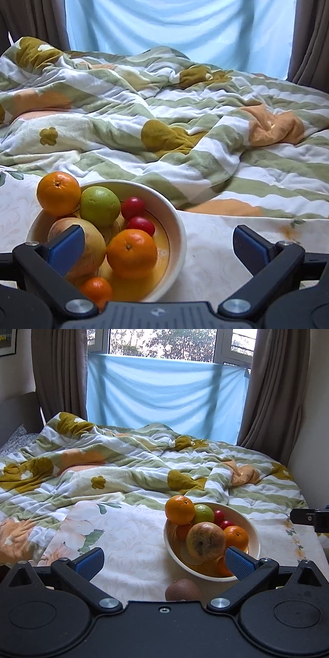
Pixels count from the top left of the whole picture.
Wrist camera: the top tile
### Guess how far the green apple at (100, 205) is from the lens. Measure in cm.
About 32.2 cm from the camera.

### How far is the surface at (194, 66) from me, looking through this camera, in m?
Roughly 1.141 m from the viewpoint.

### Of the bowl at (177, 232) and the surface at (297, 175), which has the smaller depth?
I'd say the bowl at (177, 232).

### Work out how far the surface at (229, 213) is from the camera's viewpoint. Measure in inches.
The surface at (229, 213) sits about 21.1 in away.

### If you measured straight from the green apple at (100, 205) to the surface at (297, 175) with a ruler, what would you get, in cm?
It comes to 57.7 cm.

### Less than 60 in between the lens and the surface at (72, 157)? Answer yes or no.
Yes.

